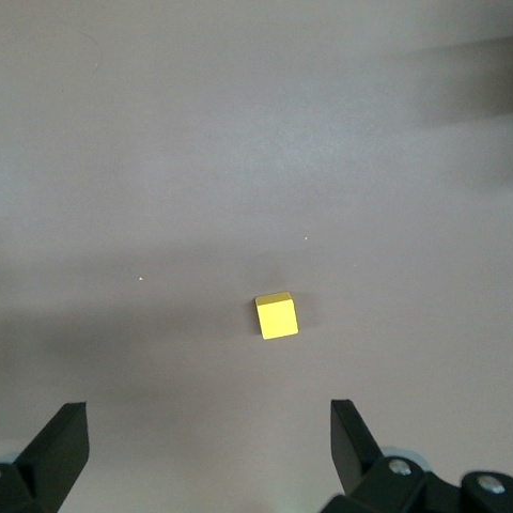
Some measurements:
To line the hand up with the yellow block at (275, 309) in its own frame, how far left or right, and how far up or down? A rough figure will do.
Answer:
3in to the right, 2in down
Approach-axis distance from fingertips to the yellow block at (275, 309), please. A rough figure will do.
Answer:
around 16in
